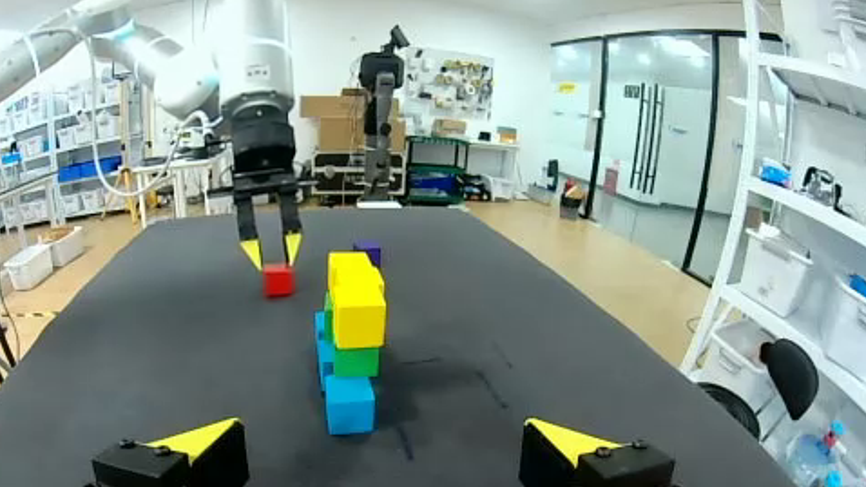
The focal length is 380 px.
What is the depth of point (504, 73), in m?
4.148
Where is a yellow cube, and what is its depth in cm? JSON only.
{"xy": [359, 303], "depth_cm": 22.7}
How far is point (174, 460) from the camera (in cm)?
6.5
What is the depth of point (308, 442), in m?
0.234
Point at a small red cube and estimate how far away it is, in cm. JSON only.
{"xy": [274, 276], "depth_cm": 41.4}
